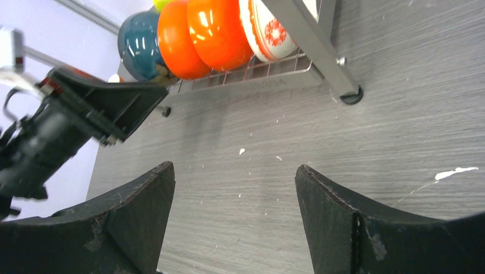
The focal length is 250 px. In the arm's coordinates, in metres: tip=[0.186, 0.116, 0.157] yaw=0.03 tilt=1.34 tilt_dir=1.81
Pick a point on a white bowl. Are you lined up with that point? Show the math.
White bowl: pixel (271, 43)
Going straight down, the gripper lands at: (333, 198)
Gap right in the image ≈ 0.000 m
Gap up in the image ≈ 0.136 m
Image right, in the arm's axes = (cos(yaw), sin(yaw)) = (cos(0.03), sin(0.03)) = (1.000, 0.030)
Image up, in the arm's axes = (-sin(yaw), cos(yaw)) = (-0.030, 1.000)
Move = gap right · image right + gap up · image up = 0.000 · (1.000, 0.030) + 0.136 · (-0.030, 1.000) = (-0.004, 0.136) m
Target = tip + move = (0.186, 0.116) + (-0.004, 0.136) = (0.182, 0.252) m
Distance to move = √((-0.004)² + 0.136²) = 0.136 m
Lined up (within 0.02 m)? 0.136 ≥ 0.02, so no
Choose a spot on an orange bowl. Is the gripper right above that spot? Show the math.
Orange bowl: pixel (216, 29)
Going straight down, the gripper lands at: (333, 198)
Gap right in the image ≈ -0.054 m
Gap up in the image ≈ 0.173 m
Image right, in the arm's axes = (cos(yaw), sin(yaw)) = (cos(0.03), sin(0.03)) = (1.000, 0.030)
Image up, in the arm's axes = (-sin(yaw), cos(yaw)) = (-0.030, 1.000)
Move = gap right · image right + gap up · image up = -0.054 · (1.000, 0.030) + 0.173 · (-0.030, 1.000) = (-0.059, 0.171) m
Target = tip + move = (0.186, 0.116) + (-0.059, 0.171) = (0.127, 0.287) m
Distance to move = √((-0.059)² + 0.171²) = 0.181 m
Lined up (within 0.02 m)? 0.181 ≥ 0.02, so no
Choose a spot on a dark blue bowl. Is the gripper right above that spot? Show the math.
Dark blue bowl: pixel (138, 49)
Going straight down, the gripper lands at: (333, 198)
Gap right in the image ≈ -0.195 m
Gap up in the image ≈ 0.216 m
Image right, in the arm's axes = (cos(yaw), sin(yaw)) = (cos(0.03), sin(0.03)) = (1.000, 0.030)
Image up, in the arm's axes = (-sin(yaw), cos(yaw)) = (-0.030, 1.000)
Move = gap right · image right + gap up · image up = -0.195 · (1.000, 0.030) + 0.216 · (-0.030, 1.000) = (-0.201, 0.210) m
Target = tip + move = (0.186, 0.116) + (-0.201, 0.210) = (-0.015, 0.326) m
Distance to move = √((-0.201)² + 0.210²) = 0.291 m
Lined up (within 0.02 m)? 0.291 ≥ 0.02, so no
